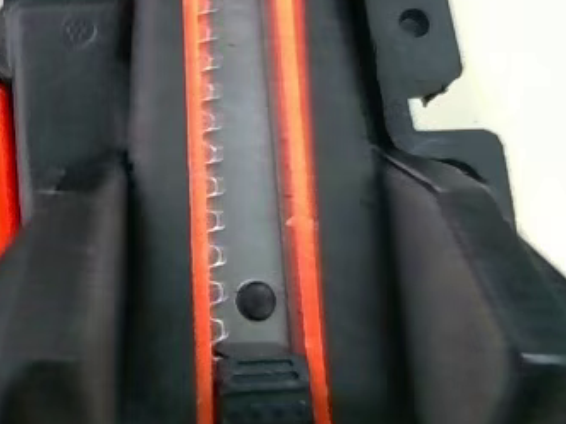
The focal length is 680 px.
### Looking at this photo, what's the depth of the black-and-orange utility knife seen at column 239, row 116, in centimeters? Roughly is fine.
10 cm or so.

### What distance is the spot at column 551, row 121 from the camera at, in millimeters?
The camera is 134 mm from the spot at column 551, row 121.

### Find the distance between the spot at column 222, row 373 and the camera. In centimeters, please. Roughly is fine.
The spot at column 222, row 373 sits about 9 cm away.

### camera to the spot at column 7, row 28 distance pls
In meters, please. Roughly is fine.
Maybe 0.10 m.

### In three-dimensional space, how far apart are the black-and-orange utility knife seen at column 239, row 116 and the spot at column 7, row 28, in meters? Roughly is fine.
My estimate is 0.04 m.

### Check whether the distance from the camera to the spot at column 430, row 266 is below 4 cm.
No

